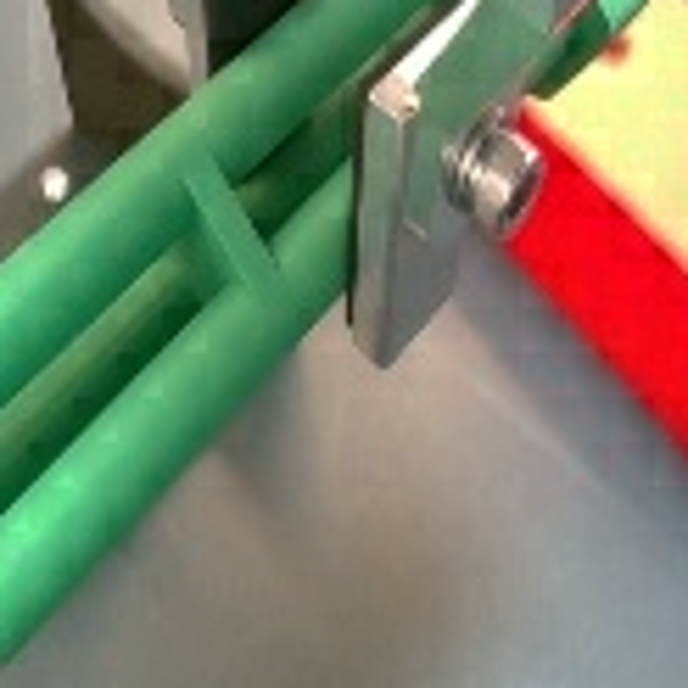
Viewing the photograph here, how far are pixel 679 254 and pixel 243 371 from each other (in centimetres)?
17.3

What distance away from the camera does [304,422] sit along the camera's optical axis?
0.29 metres

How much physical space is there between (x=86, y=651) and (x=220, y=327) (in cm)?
15.5

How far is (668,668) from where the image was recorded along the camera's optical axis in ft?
0.82

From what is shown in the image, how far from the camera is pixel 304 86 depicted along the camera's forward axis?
0.13 m

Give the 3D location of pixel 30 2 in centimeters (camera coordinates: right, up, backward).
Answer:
(-14.5, 11.9, -40.0)

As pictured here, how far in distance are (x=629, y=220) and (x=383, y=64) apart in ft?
0.49

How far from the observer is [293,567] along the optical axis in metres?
0.26

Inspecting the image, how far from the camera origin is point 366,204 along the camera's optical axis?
121 millimetres

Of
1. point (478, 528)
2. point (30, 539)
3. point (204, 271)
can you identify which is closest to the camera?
point (30, 539)

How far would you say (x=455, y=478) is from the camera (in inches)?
10.94

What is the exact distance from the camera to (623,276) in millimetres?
278

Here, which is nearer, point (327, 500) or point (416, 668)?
point (416, 668)

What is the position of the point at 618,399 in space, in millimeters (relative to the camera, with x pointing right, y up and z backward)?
(90, -14, -294)

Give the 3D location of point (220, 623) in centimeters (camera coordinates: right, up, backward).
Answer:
(-3.6, -6.2, -25.3)

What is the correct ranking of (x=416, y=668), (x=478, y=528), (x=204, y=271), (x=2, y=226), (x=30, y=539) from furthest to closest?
(x=2, y=226), (x=478, y=528), (x=416, y=668), (x=204, y=271), (x=30, y=539)

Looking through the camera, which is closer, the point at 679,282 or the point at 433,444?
the point at 679,282

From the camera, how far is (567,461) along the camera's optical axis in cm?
28.2

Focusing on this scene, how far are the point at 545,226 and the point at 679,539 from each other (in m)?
0.09

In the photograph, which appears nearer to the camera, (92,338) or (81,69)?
(92,338)

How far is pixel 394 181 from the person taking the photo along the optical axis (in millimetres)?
114

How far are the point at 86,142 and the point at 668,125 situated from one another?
0.692 feet

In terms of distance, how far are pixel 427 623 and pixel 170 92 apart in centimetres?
15.0
